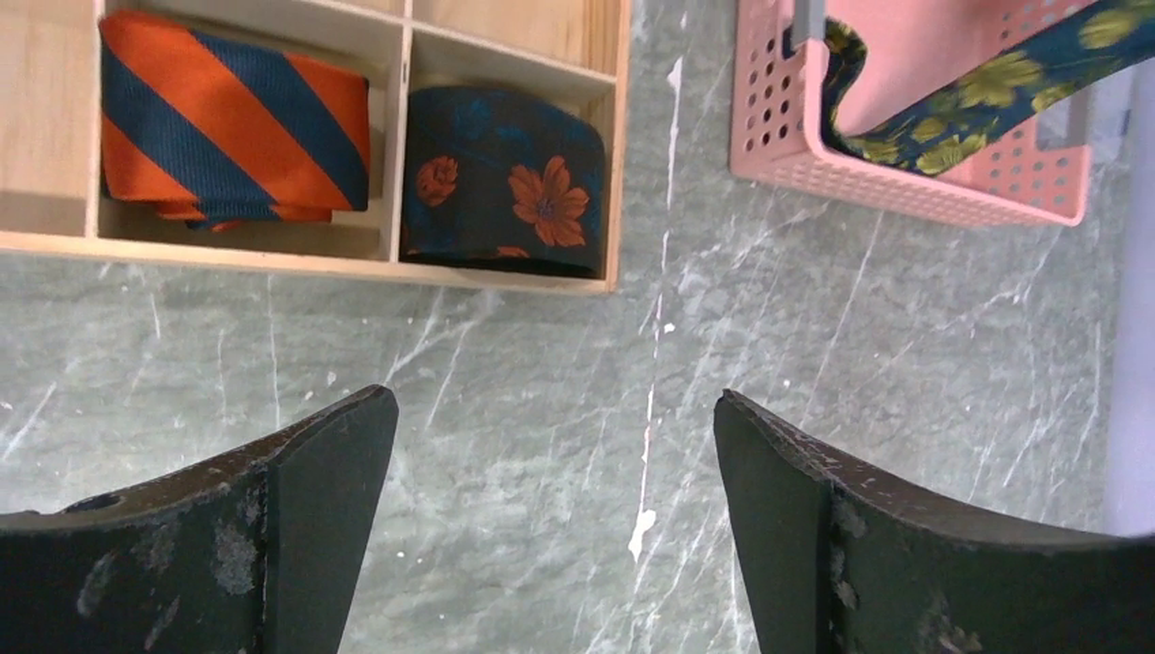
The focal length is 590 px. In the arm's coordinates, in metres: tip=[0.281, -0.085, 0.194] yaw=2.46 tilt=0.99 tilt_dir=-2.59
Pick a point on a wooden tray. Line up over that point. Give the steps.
Wooden tray: at (546, 61)
Spot straight below the gripper: (411, 369)
Error right in the image ≈ 0.052 m
Error up in the image ≈ 0.155 m
Image right, in the arm's axes = (cos(yaw), sin(yaw)) = (cos(2.46), sin(2.46)) = (-0.777, 0.630)
Image up, in the arm's axes = (-sin(yaw), cos(yaw)) = (-0.630, -0.777)
Move = error right · image right + error up · image up = 0.052 · (-0.777, 0.630) + 0.155 · (-0.630, -0.777) = (-0.138, -0.088) m
New position = tip + move = (0.281, -0.085) + (-0.138, -0.088) = (0.143, -0.173) m
Distance to move = √((-0.138)² + (-0.088)²) = 0.164 m
Already lined up (within 0.02 m)? 0.164 ≥ 0.02, so no
